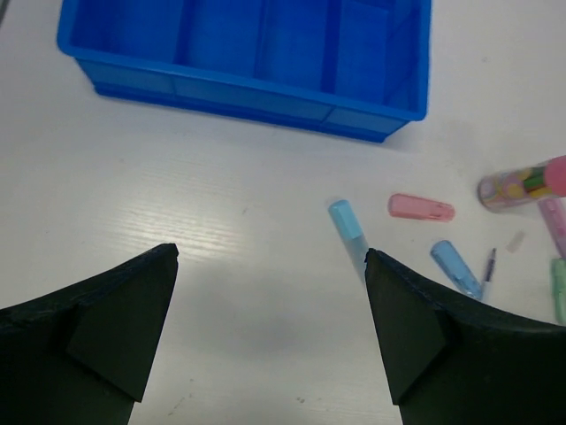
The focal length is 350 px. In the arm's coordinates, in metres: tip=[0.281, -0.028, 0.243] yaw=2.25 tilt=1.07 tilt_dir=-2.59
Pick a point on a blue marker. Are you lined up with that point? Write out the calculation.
Blue marker: at (340, 212)
Where the gripper would land, going straight down: (232, 267)
Gap right in the image ≈ 0.119 m
Gap up in the image ≈ 0.062 m
Image right, in the arm's axes = (cos(yaw), sin(yaw)) = (cos(2.25), sin(2.25)) = (-0.628, 0.778)
Image up, in the arm's axes = (-sin(yaw), cos(yaw)) = (-0.778, -0.628)
Move = gap right × image right + gap up × image up = 0.119 × (-0.628, 0.778) + 0.062 × (-0.778, -0.628) = (-0.123, 0.054) m
Goal = tip + move = (0.281, -0.028) + (-0.123, 0.054) = (0.158, 0.026) m
Distance to move = √((-0.123)² + 0.054²) = 0.134 m
Lined up (within 0.02 m)? 0.134 ≥ 0.02, so no
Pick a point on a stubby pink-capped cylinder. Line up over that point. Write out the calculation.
Stubby pink-capped cylinder: at (522, 186)
Where the gripper would land, going straight down: (232, 267)
Gap right in the image ≈ 0.316 m
Gap up in the image ≈ 0.091 m
Image right, in the arm's axes = (cos(yaw), sin(yaw)) = (cos(2.25), sin(2.25)) = (-0.628, 0.778)
Image up, in the arm's axes = (-sin(yaw), cos(yaw)) = (-0.778, -0.628)
Move = gap right × image right + gap up × image up = 0.316 × (-0.628, 0.778) + 0.091 × (-0.778, -0.628) = (-0.269, 0.189) m
Goal = tip + move = (0.281, -0.028) + (-0.269, 0.189) = (0.012, 0.161) m
Distance to move = √((-0.269)² + 0.189²) = 0.329 m
Lined up before the move (within 0.02 m)? 0.329 ≥ 0.02, so no
